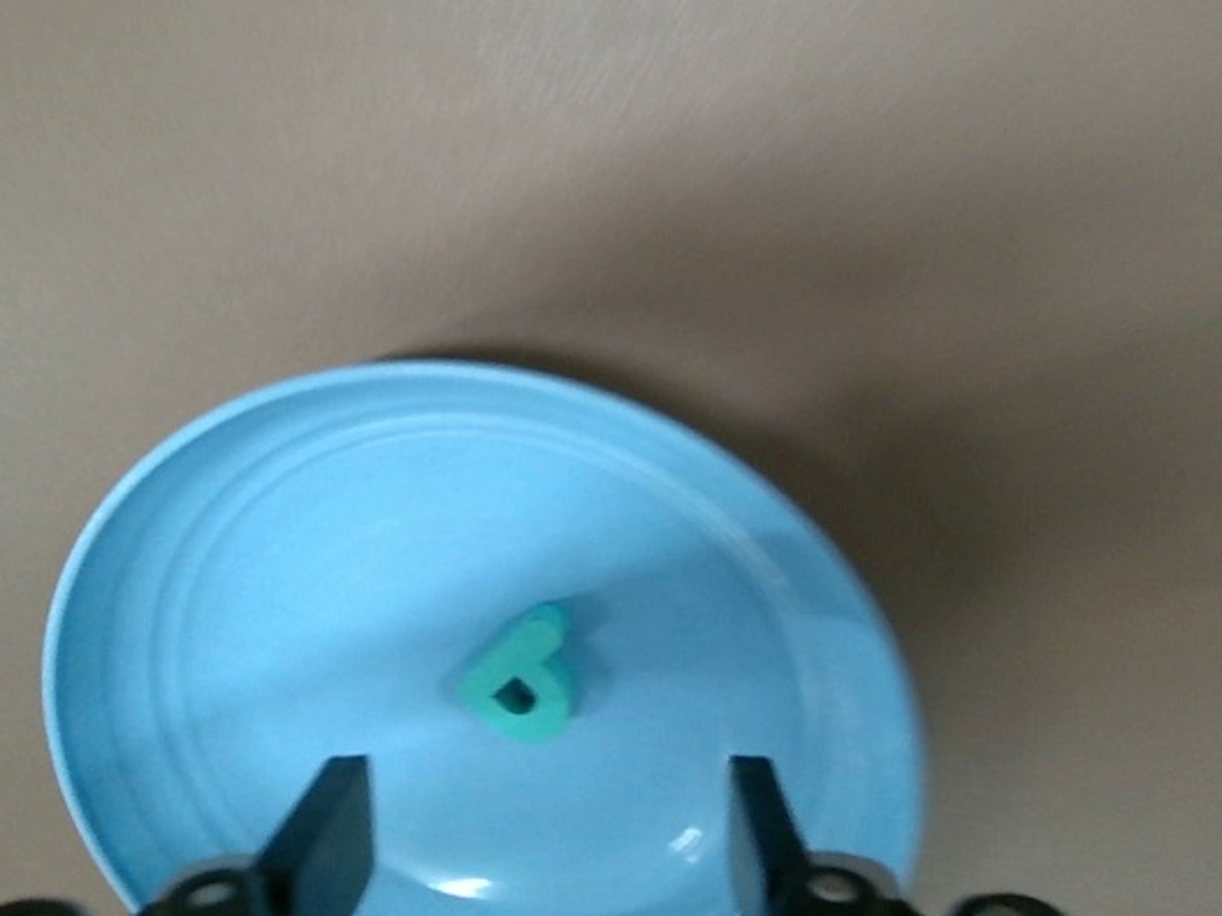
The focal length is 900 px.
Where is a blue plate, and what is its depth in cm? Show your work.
Pixel: (291, 592)
Edge pixels: (45, 682), (905, 682)
Apparent size = 905 − 45 = 860 px
Actual size ≈ 18.8 cm
Depth = focal length × actual size / apparent size = 900 × 18.8 / 860 = 19.7 cm
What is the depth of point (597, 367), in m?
0.191
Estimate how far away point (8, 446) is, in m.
0.213
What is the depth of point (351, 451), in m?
0.193
